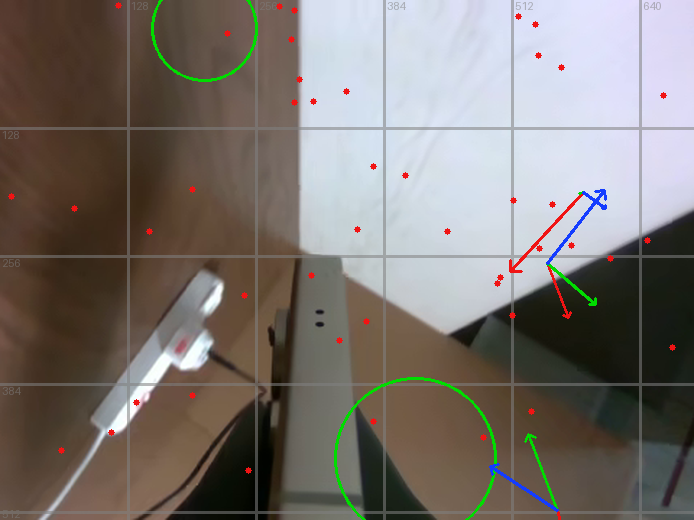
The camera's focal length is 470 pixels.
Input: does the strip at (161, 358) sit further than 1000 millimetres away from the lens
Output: Nope
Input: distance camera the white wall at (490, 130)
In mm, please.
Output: 425
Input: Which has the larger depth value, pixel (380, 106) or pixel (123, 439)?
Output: pixel (123, 439)
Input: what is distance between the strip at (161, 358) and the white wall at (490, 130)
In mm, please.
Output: 422
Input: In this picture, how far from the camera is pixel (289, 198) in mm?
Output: 753
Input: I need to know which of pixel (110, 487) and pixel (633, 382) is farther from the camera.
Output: pixel (633, 382)
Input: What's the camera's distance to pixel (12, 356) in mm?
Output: 303
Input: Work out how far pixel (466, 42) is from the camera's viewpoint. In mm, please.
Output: 359
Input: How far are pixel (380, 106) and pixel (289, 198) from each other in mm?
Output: 310
